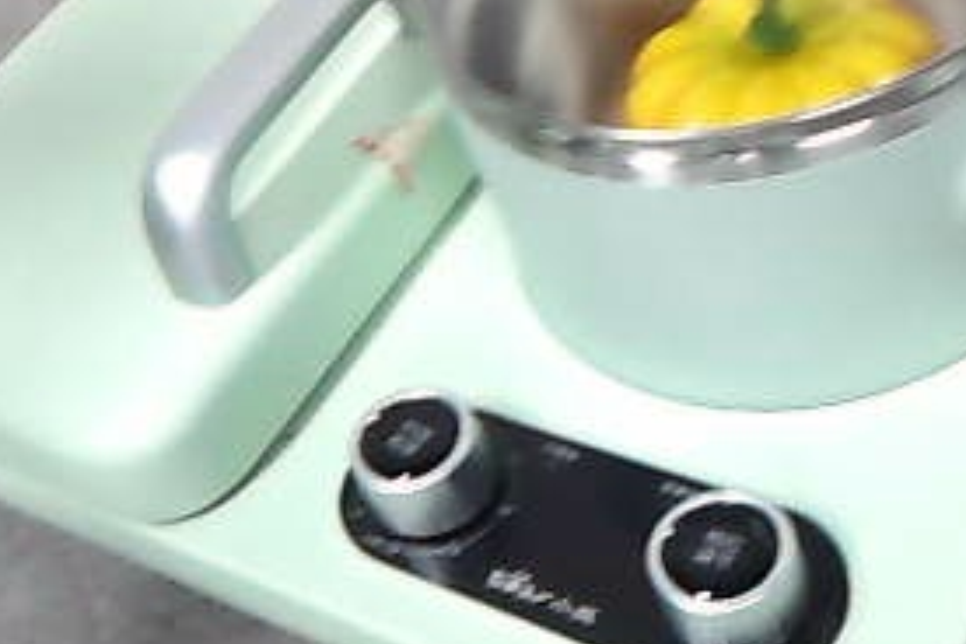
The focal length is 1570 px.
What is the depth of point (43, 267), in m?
0.440
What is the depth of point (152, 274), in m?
0.424
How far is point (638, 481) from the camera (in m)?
0.378
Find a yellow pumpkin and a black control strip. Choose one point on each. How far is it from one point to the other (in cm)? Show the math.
Yellow pumpkin: pixel (782, 43), depth ≈ 38.7 cm
Black control strip: pixel (547, 558), depth ≈ 37.3 cm
Gap across the image ≈ 13.8 cm
Depth gap = 38.7 − 37.3 = 1.4 cm
Straight-line distance = √(gap across the image² + depth gap²) = √(13.8² + 1.4²) = 13.9 cm
